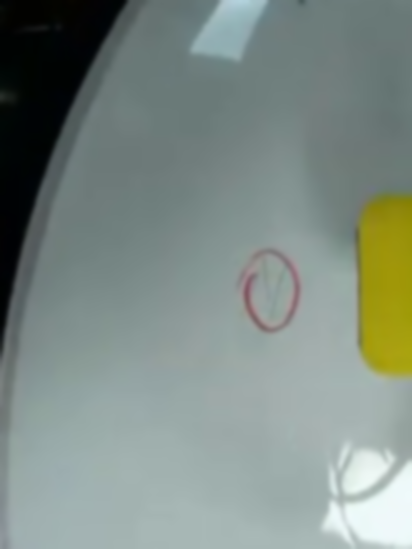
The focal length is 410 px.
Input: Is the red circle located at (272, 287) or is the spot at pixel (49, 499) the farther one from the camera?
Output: The spot at pixel (49, 499).
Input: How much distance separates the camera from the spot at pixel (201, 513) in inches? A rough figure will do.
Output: 8 in.
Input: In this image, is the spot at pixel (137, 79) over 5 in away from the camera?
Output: Yes.
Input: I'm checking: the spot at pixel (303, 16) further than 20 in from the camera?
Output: No.
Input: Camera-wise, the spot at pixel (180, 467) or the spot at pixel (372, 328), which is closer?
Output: The spot at pixel (372, 328).
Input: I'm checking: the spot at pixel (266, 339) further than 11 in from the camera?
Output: No.
